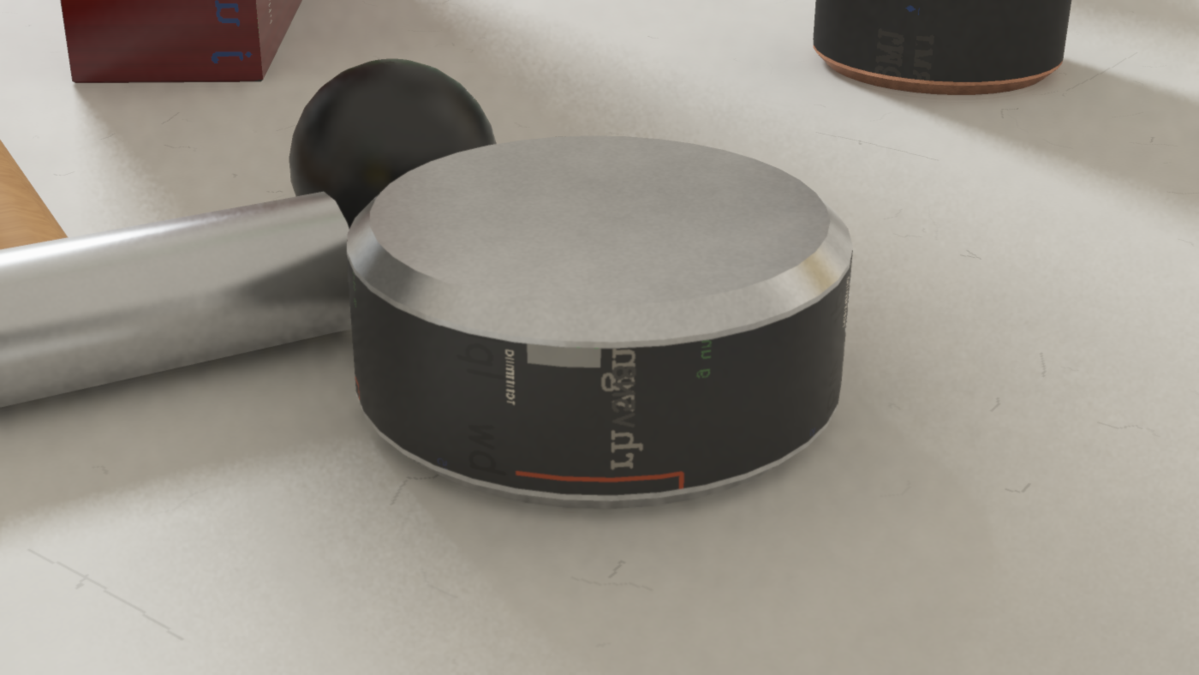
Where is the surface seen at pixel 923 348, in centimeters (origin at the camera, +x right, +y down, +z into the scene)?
(6.1, 0.2, 29.2)

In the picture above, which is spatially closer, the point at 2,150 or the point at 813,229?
the point at 813,229

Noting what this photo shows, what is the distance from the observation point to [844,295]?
250 millimetres

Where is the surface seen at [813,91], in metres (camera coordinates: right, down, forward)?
(0.061, -0.070, 0.440)

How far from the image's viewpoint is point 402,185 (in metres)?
0.269

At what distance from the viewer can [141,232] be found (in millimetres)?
272

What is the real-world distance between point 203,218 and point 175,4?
177mm

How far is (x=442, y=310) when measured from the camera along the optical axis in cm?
23.1

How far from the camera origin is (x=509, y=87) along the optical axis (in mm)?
441

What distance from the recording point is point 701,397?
0.231m

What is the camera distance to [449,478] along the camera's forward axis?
0.245m

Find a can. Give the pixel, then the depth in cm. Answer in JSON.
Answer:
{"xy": [599, 319], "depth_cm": 22.5}

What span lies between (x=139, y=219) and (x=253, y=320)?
0.087 metres

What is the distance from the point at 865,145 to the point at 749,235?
15.8cm

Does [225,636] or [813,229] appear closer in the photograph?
[225,636]

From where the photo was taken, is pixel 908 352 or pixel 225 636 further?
pixel 908 352

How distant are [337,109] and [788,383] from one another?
0.373 ft

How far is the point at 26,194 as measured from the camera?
0.972ft
